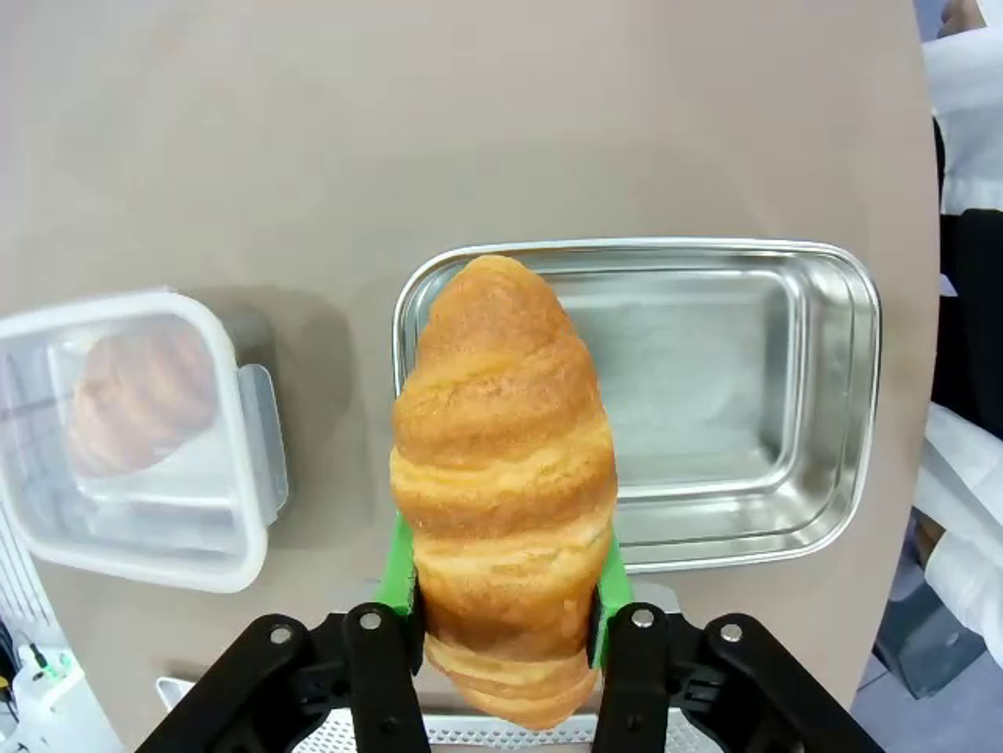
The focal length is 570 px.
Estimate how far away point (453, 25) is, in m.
0.219
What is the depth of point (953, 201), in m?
0.321
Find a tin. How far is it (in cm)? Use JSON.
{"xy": [737, 408], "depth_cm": 25.0}
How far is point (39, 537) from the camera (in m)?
0.236
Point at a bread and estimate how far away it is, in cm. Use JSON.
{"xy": [502, 455], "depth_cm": 10.9}
